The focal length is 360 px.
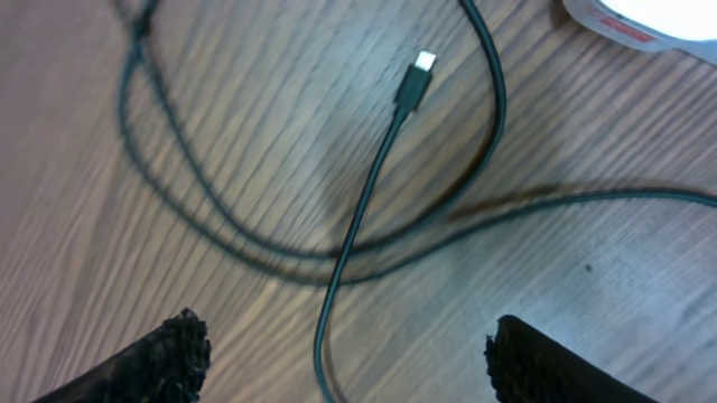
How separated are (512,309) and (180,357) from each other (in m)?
0.17

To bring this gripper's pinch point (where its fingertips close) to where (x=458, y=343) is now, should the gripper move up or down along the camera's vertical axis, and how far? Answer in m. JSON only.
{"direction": "down", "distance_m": 0.046}

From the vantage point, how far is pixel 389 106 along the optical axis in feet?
0.59

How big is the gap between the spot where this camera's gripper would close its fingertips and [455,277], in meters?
0.11

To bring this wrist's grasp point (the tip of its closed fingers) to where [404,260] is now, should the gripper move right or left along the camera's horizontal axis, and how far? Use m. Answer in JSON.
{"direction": "right", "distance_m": 0.027}

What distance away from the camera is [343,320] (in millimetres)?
213

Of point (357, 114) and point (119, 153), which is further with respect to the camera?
point (119, 153)

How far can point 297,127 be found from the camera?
190 millimetres

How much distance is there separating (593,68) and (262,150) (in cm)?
16.3

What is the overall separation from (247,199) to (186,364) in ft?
0.43

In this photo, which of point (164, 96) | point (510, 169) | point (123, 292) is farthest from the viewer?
point (123, 292)

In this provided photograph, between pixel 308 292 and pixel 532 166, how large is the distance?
0.454 feet

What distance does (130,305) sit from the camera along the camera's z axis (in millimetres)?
241

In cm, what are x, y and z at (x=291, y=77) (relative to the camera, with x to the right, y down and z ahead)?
(-3.2, -6.2, 18.5)

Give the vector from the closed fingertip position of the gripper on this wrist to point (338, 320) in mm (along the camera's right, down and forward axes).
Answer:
(-9, 36, 119)

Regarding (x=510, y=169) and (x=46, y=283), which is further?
(x=46, y=283)

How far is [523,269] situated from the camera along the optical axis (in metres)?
0.19

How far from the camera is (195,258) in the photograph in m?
0.22

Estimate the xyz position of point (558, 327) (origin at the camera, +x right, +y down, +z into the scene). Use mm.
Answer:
(108, 68, 191)

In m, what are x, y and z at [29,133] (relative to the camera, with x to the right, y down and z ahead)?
(-0.202, -0.041, 0.223)

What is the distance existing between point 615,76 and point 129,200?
26.6 cm

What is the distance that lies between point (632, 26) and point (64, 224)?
0.31 meters

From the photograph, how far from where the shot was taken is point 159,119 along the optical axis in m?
0.20

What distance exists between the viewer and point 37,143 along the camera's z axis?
0.734 ft

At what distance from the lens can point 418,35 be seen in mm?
169

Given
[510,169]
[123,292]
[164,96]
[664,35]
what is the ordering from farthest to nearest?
[123,292], [164,96], [510,169], [664,35]

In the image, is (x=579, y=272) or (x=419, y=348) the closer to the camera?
(x=579, y=272)
